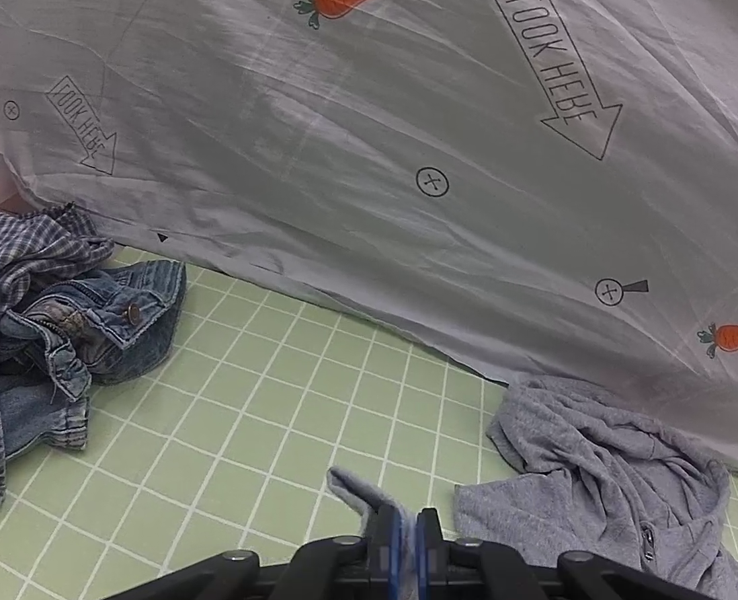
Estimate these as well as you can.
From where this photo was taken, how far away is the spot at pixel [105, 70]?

45.0 centimetres.

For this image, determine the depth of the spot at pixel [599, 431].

40.4 centimetres.

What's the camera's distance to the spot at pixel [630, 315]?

42.9 centimetres.

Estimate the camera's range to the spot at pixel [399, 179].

43.3 centimetres.

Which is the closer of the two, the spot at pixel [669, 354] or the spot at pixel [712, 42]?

The spot at pixel [712, 42].

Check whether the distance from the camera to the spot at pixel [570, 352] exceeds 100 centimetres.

No.

